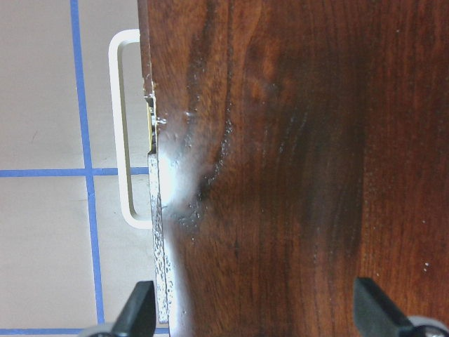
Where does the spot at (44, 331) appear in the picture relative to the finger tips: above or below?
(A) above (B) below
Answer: (B) below
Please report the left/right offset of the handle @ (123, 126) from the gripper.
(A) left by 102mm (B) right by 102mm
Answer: (A) left by 102mm
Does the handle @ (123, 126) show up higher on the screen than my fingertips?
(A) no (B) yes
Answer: (B) yes
